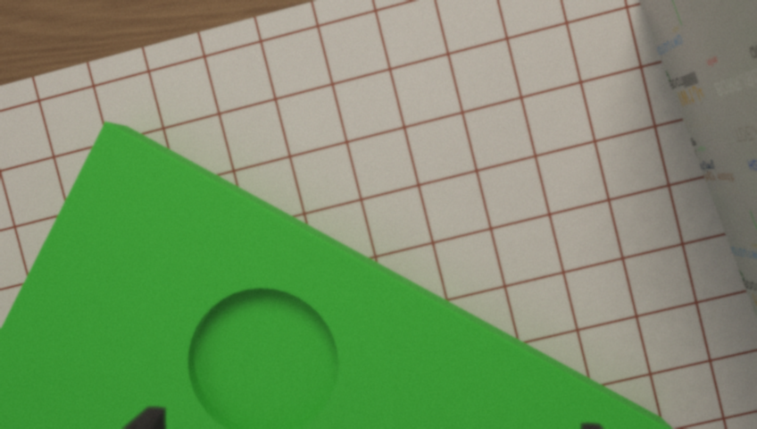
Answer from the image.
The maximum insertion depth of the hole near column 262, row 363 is 0.5 centimeters.
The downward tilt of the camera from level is 86°.
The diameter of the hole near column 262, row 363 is 4.3 centimeters.
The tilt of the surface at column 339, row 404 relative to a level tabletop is 0°.
